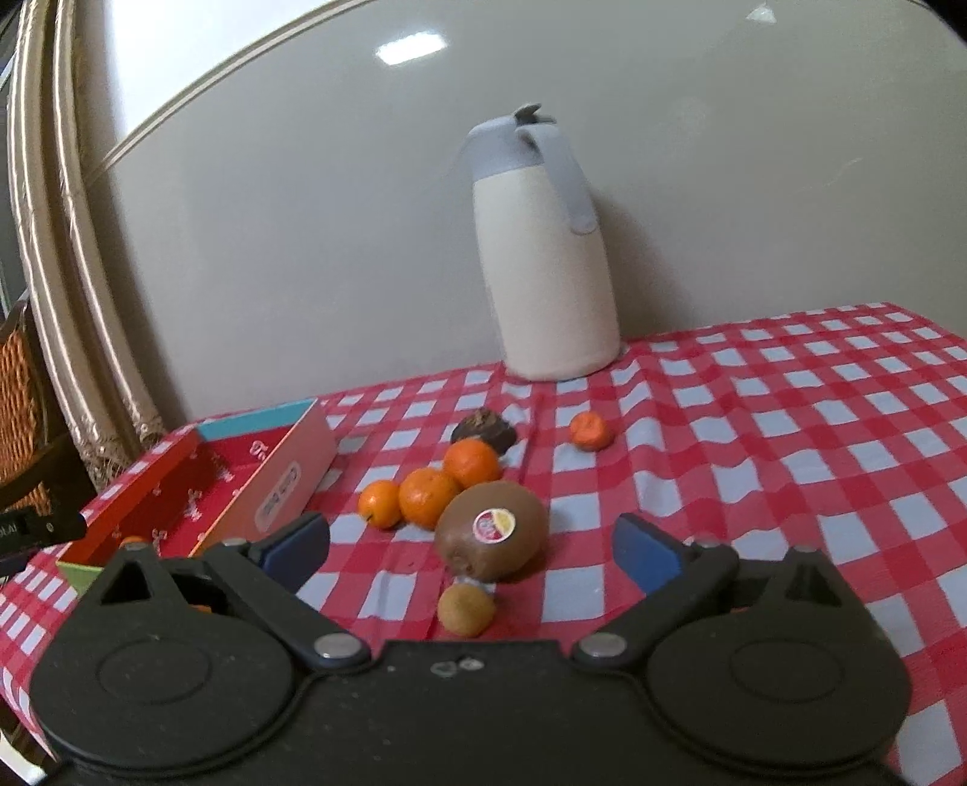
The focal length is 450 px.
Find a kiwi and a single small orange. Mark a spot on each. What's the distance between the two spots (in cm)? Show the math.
Kiwi: pixel (492, 529), depth ≈ 20.1 cm
Single small orange: pixel (590, 430), depth ≈ 29.9 cm
Gap across the image ≈ 8.2 cm
Depth gap = 29.9 - 20.1 = 9.8 cm
Straight-line distance = √(gap across the image² + depth gap²) = √(8.2² + 9.8²) = 12.8 cm
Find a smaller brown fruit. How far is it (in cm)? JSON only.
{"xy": [466, 611], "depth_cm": 18.2}
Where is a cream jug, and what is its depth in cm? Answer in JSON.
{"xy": [547, 272], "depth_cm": 38.2}
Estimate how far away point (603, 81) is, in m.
0.395
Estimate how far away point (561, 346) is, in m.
0.409
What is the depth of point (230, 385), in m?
0.662
